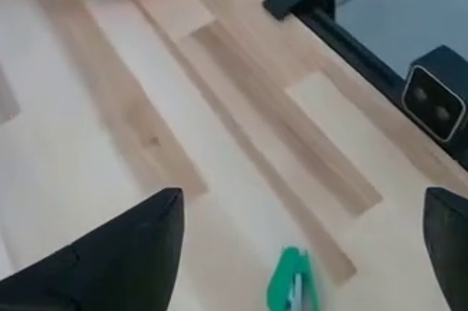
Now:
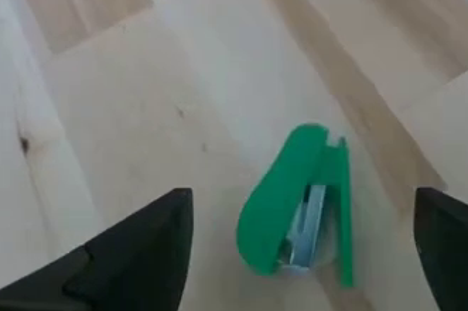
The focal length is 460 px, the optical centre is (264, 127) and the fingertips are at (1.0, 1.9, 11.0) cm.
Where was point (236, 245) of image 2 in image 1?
[267, 305]
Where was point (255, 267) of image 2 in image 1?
out of view
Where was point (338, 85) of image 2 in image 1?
[303, 225]
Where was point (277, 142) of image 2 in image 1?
[277, 255]
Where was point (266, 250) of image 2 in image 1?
[280, 307]
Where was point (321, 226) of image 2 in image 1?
[302, 292]
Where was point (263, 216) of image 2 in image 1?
[276, 291]
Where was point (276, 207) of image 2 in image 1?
[281, 285]
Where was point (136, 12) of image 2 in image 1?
[202, 194]
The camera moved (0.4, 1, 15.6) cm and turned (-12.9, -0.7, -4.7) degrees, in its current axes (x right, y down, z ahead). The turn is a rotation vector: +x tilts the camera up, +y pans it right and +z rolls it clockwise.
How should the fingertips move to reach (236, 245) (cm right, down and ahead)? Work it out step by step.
Match in image 1: (267, 305)
Lens distortion: small
Without the rotation = (267, 305) rotated by (12.9, 0.7, 4.7) degrees = (263, 194)
Disparity in y = 194 − 245 = -51 px
Pixels from centre = 194 − 127 = 67 px
Depth = (focal length × move down − pixels from centre × move ahead) / disparity = (460 × 1 − 67 × 15.6) / (-51) = (460 − 1045.2) / (-51) = -585.2 / (-51) = 11.5 cm
Right of the camera = (x − centre x) × depth / focal length = (236 − 264) × 11.5 / 460 = -0.7 cm
Down from the camera = (y − centre y) × depth / focal length = (245 − 127) × 11.5 / 460 = 3.0 cm
From the fingertips = (right, down, depth) − fingertips = (-0.7, 3.0, 11.5) − (1.0, 1.9, 11.0) = (-1.7, 1.1, 0.5) cm
Is that point where the fingertips would close? maybe
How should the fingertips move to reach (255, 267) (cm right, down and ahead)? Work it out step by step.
Match in image 1: out of view, so can't triangulate
Depth ≈ 11.4 cm
Right of the camera = (x − centre x) × depth / focal length = (255 − 264) × 11.4 / 460 = -0.2 cm
Down from the camera = (y − centre y) × depth / focal length = (267 − 127) × 11.4 / 460 = 3.5 cm
From the fingertips = (right, down, depth) − fingertips = (-0.2, 3.5, 11.4) − (1.0, 1.9, 11.0) = (-1.2, 1.6, 0.4) cm
Is that point where the fingertips would close? maybe
